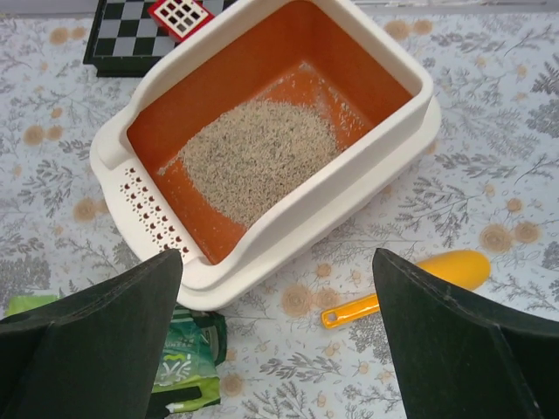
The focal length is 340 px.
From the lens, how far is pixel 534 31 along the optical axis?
0.517 m

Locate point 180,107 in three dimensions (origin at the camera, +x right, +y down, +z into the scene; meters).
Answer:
(-0.137, -0.146, 0.473)

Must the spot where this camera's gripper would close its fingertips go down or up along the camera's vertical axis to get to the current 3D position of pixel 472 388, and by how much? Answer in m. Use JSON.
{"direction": "down", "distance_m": 0.019}

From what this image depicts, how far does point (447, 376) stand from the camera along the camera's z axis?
0.275 ft

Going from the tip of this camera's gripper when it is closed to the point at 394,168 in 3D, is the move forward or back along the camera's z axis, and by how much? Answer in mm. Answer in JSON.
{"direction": "forward", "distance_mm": 232}

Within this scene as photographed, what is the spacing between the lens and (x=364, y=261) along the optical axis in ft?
1.553

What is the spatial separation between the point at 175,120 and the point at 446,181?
393 millimetres

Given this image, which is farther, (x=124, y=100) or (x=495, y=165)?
(x=124, y=100)

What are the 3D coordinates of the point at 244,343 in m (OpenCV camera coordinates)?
(-0.049, 0.179, 0.470)

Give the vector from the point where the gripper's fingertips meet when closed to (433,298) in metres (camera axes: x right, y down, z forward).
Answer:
(0.042, 0.004, -0.058)

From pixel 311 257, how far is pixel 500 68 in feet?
1.325

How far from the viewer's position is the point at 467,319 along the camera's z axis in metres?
0.075

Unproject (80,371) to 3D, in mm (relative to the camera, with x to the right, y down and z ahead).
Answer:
(-44, 35, 75)

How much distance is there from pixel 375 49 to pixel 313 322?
34.9cm

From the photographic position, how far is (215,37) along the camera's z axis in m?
0.406

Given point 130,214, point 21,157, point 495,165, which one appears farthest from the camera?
point 21,157

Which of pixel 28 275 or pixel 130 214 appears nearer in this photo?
pixel 130 214

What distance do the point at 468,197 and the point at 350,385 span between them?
0.300m

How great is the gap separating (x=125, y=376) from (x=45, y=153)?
0.622 m

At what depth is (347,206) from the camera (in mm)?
378

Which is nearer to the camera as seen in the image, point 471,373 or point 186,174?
point 471,373

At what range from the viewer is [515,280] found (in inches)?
17.43

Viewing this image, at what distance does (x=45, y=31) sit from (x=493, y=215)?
835mm

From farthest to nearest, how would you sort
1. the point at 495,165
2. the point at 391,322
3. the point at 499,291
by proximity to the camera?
the point at 495,165, the point at 499,291, the point at 391,322

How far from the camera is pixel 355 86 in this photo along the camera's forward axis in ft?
1.592

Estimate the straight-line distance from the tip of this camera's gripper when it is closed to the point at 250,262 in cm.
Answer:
23.2

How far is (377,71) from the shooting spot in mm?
423
